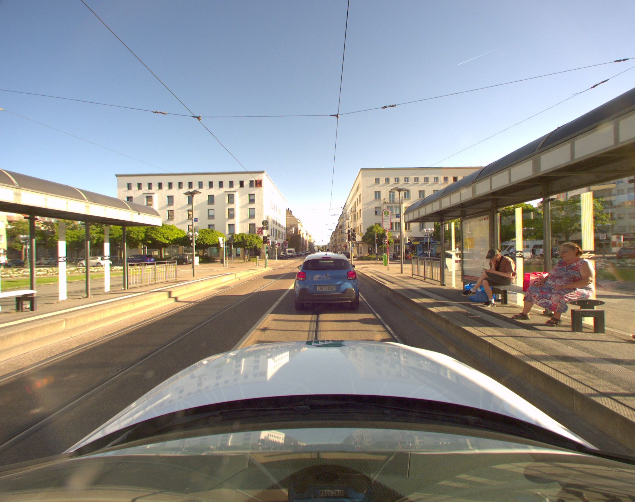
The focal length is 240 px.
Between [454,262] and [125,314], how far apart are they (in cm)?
927

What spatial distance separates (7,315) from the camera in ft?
16.6

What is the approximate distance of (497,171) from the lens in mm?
3831

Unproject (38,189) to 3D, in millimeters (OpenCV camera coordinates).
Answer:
(-5688, -1188, 4765)

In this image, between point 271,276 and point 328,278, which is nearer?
point 328,278

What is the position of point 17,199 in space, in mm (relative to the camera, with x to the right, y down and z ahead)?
(-5729, -934, 4475)

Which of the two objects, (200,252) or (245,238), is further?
(200,252)

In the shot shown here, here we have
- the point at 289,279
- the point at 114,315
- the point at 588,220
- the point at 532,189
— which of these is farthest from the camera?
the point at 289,279

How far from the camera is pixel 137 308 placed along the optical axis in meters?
6.15

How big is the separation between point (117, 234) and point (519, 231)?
49.6 metres

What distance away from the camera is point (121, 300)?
20.8ft

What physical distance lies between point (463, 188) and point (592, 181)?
175 centimetres

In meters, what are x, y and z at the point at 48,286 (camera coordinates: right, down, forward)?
(-13.96, 1.87, 12.14)

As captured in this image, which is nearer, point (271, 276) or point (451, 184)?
point (451, 184)

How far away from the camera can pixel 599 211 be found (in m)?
55.5

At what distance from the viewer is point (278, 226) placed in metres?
63.2

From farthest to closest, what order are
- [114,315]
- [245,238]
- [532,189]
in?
[245,238] → [114,315] → [532,189]

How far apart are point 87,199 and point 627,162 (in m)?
10.2

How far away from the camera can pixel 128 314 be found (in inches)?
228

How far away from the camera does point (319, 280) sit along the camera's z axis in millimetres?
5918

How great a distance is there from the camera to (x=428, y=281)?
9214mm

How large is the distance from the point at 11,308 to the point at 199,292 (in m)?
4.39

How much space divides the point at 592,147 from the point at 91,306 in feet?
30.2
